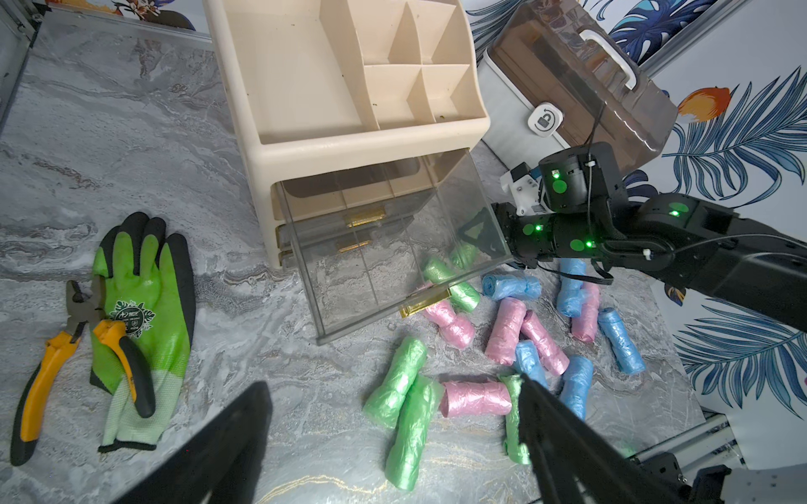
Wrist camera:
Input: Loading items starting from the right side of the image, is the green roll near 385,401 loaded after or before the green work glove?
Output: before
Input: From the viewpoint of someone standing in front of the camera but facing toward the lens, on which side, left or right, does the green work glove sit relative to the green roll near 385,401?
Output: right
